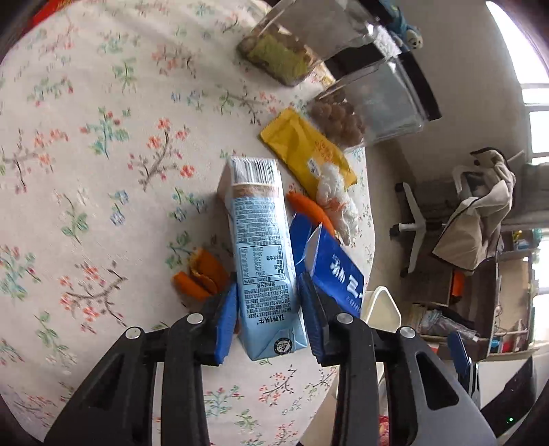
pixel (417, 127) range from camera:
19cm
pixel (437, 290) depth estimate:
126cm
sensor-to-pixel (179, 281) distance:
13cm
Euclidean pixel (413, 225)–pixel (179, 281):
123cm
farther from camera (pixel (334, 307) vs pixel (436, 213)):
Pixel (436, 213)
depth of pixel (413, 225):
100cm
